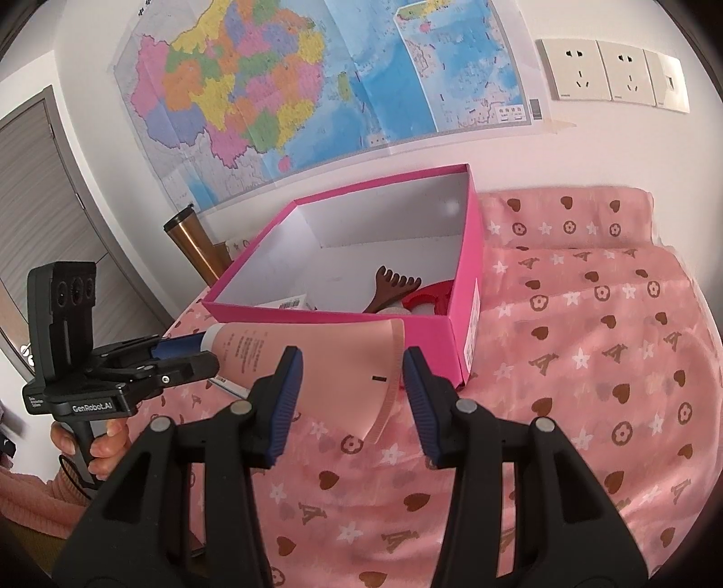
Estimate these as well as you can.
Comparing pixel column 275, row 201 and pixel column 563, row 256, the more distant object is pixel column 275, row 201.
Of pixel column 508, row 481 and the copper tumbler at pixel column 192, row 244, the more distant from the viewpoint is the copper tumbler at pixel column 192, row 244.
Checking pixel column 217, row 329 against pixel column 440, row 76, the farther from the camera turns out to be pixel column 440, row 76.
A straight line from pixel column 508, row 481 to the copper tumbler at pixel column 192, row 244 would be 0.650 m long.
The camera is separated from pixel column 124, row 264 by 1.104 m.
The actual distance between pixel column 275, row 201 and pixel column 440, row 76 is close to 0.388 m.
By my estimate, pixel column 385, row 229 is 0.423 m from the camera.
The Euclidean distance from pixel column 124, row 264 to pixel column 217, row 329 measures 1.424 m.
